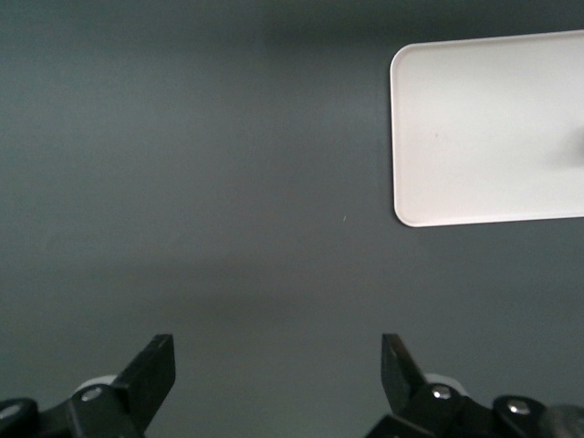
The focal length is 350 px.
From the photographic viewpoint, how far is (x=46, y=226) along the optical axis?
571 millimetres

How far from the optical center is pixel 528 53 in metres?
0.503

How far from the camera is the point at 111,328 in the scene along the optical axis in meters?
0.599

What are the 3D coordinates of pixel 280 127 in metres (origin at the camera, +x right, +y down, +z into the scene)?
(-0.024, -0.140, 0.534)

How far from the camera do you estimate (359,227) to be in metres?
0.556

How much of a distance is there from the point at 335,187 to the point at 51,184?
0.454 m

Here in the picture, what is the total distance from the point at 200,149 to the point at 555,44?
54.1 centimetres

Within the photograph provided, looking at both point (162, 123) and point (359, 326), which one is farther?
point (359, 326)

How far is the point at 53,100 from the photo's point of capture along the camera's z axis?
537 millimetres

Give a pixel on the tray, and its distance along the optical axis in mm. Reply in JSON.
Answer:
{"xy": [483, 138], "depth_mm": 525}

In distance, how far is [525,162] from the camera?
52.8 cm

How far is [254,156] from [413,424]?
1.629ft

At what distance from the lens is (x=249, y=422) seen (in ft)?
2.037

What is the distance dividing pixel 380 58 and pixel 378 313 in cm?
39.6

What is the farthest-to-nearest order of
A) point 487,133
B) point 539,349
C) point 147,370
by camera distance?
point 539,349 → point 487,133 → point 147,370

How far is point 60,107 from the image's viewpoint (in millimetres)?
539

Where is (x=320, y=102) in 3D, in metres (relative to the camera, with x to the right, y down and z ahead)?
(0.036, -0.175, 0.526)

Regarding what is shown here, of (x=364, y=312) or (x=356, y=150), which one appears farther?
(x=364, y=312)
